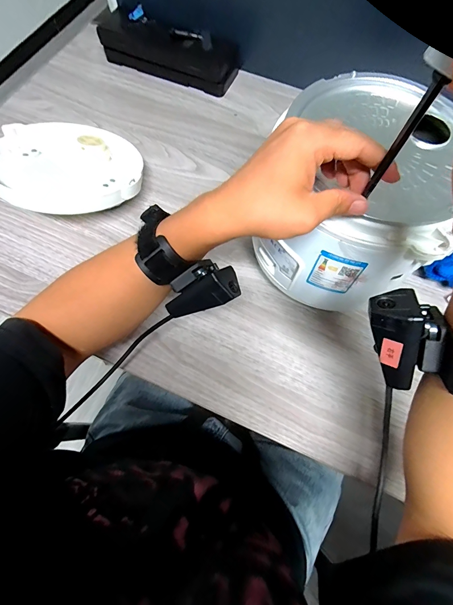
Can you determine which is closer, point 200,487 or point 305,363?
point 200,487

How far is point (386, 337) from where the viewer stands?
21.0 cm

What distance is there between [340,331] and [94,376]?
3.083ft

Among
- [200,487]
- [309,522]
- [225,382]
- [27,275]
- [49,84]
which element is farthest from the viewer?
[49,84]

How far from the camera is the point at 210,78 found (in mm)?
551

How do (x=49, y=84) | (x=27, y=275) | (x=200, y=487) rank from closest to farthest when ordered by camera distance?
(x=200, y=487) < (x=27, y=275) < (x=49, y=84)

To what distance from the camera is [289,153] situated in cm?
20.8

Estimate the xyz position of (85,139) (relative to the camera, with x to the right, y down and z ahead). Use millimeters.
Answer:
(-212, -246, 481)

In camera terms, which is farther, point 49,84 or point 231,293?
point 49,84

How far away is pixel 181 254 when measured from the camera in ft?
0.838

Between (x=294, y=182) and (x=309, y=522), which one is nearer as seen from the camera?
(x=294, y=182)

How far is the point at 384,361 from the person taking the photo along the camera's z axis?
22.4 centimetres

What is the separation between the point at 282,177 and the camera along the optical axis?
21.5 centimetres

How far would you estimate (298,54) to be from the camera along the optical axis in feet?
2.540

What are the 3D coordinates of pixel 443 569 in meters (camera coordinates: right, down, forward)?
(0.136, 0.167, 0.200)

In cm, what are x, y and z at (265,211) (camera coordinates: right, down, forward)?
(2.8, -6.5, 22.6)

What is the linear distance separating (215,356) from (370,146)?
11.03 inches

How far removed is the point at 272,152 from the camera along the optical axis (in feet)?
0.700

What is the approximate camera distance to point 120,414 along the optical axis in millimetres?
550

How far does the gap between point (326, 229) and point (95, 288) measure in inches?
8.13

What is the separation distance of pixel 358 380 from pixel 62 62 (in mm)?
755

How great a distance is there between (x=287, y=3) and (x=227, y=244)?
63.7 cm

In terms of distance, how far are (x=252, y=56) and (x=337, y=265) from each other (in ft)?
2.337
